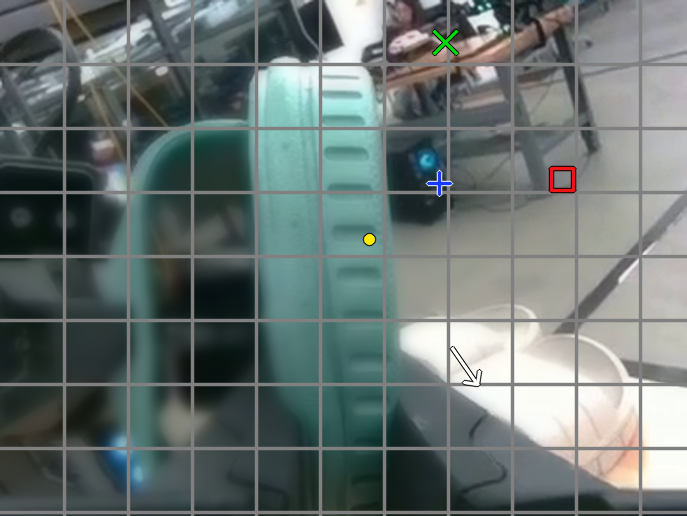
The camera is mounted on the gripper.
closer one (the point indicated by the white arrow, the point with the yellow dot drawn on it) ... point with the yellow dot drawn on it
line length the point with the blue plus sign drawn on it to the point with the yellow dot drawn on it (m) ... 3.72
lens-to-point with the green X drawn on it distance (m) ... 3.71
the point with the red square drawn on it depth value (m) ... 3.53
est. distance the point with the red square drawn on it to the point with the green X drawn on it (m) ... 1.06
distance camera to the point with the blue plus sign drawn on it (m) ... 3.73
